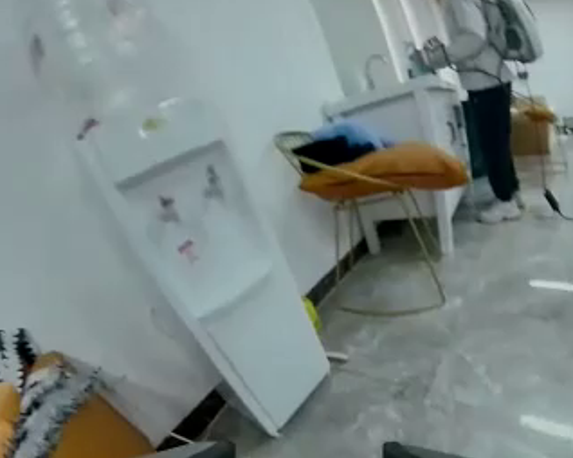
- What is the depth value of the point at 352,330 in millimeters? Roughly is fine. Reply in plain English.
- Around 1006 mm.
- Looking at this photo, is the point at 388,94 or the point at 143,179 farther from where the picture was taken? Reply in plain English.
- the point at 388,94
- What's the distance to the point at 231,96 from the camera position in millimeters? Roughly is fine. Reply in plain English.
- Roughly 1014 mm.
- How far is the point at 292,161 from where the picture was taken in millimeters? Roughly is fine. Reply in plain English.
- That's 970 mm.
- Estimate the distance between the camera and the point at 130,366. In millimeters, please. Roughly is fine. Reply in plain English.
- The depth is 665 mm.
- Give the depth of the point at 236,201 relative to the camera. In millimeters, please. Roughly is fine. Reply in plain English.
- That's 631 mm.
